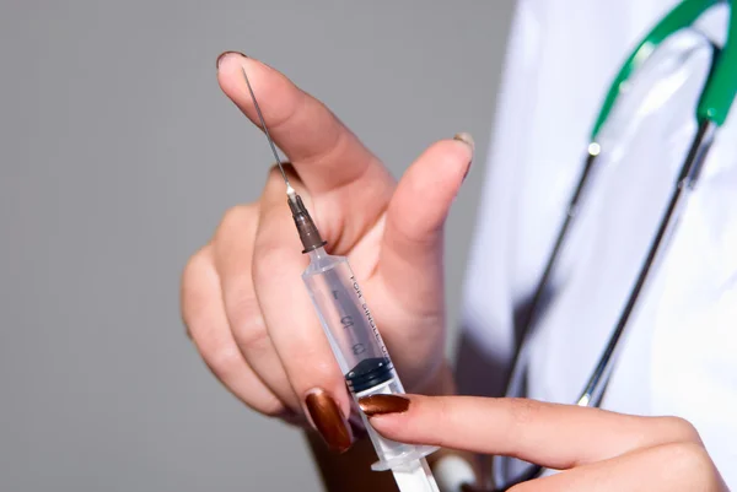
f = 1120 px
### How far does the syringe barrel at (356, 346) lie from the point of view of this shot, in mm? Answer in JSON.
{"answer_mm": 319}

### Longest visible extent of the syringe barrel at (356, 346), in mm? Answer in JSON.
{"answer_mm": 66}

### the syringe barrel at (356, 346), width
In mm, please. Answer in JSON.
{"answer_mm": 13}

